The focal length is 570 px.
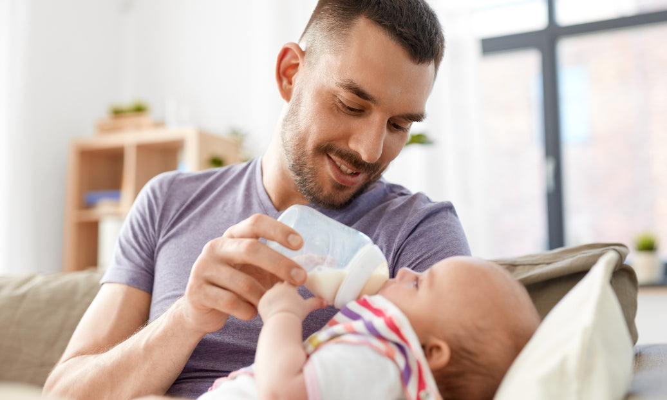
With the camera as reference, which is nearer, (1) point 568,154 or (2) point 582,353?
(2) point 582,353

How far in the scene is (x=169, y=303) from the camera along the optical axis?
1236 millimetres

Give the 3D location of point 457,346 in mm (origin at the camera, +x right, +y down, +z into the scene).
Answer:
(174, 205, 792)

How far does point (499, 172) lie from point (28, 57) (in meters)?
3.00

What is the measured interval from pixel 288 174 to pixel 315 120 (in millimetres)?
167

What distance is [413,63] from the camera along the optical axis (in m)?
1.26

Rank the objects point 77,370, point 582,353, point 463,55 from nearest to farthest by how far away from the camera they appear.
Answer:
point 582,353, point 77,370, point 463,55

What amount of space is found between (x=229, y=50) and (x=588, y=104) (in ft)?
7.81

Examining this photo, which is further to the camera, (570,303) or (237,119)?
(237,119)

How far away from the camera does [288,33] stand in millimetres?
3645

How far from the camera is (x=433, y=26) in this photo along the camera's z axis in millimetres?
1323

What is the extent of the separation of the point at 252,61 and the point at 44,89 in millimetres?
1341

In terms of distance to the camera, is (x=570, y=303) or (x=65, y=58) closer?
(x=570, y=303)

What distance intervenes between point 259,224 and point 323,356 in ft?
0.73

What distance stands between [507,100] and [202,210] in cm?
268

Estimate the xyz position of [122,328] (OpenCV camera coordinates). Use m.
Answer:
(-0.47, 0.28, 1.25)

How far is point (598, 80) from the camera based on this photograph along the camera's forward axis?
11.1 feet

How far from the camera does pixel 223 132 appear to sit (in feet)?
12.8

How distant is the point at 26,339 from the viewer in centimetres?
151

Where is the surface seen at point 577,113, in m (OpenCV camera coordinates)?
(1.47, -0.53, 3.42)

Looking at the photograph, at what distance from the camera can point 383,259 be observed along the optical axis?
34.4 inches

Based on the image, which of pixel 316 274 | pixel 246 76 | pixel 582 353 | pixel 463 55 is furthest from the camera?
pixel 246 76

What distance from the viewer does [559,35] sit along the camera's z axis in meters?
3.41
